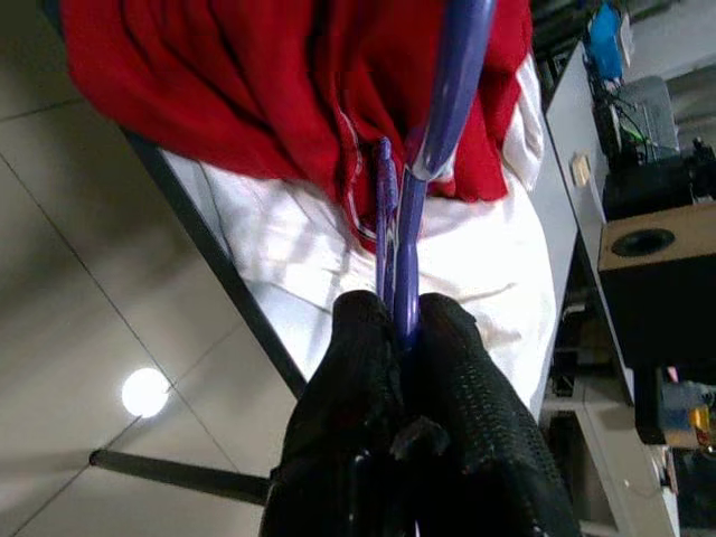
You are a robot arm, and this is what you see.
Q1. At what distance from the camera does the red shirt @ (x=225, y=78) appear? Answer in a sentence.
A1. I'd estimate 18.3 centimeters.

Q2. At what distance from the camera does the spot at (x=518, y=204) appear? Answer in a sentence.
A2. I'd estimate 42.9 centimeters.

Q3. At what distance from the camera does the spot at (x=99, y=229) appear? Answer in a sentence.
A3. I'd estimate 87.3 centimeters.

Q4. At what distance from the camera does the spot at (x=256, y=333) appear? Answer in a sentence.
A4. I'd estimate 23.7 centimeters.

